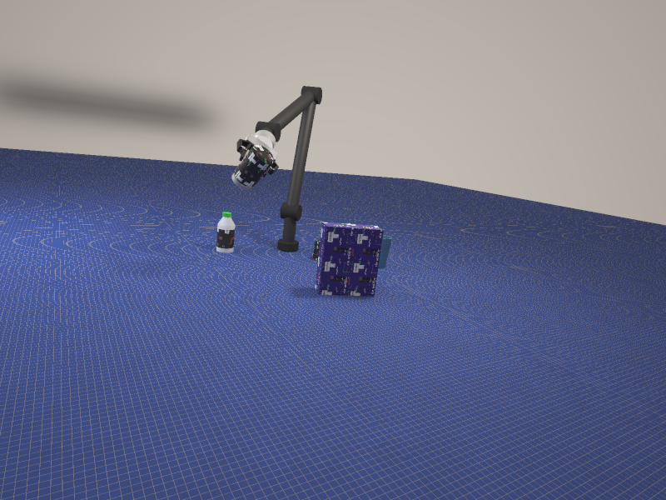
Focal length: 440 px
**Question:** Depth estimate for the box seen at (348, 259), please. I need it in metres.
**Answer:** 1.20

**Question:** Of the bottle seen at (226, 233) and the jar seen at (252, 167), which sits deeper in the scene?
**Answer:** bottle

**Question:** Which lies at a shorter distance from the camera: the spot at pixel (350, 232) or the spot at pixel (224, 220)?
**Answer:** spot at pixel (350, 232)

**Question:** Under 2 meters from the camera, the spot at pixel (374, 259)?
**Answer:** Yes

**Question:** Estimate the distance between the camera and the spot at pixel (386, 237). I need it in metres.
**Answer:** 1.57

